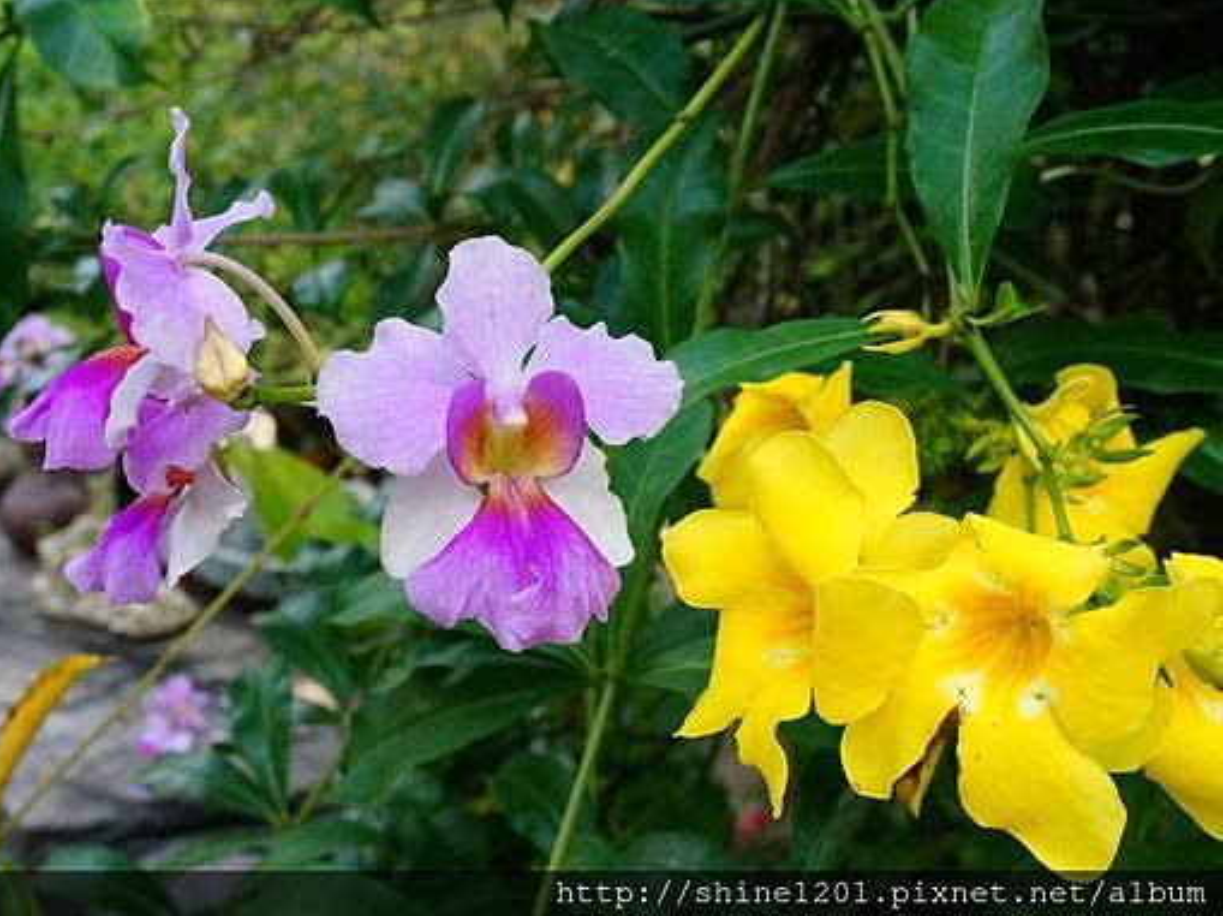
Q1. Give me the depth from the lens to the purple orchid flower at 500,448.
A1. 0.401m

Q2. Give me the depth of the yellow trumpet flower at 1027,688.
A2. 0.396m

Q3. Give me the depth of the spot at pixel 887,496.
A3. 0.414m

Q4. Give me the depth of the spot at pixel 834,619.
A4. 0.390m

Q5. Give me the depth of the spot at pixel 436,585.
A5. 0.394m

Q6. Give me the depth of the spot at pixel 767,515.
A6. 0.408m

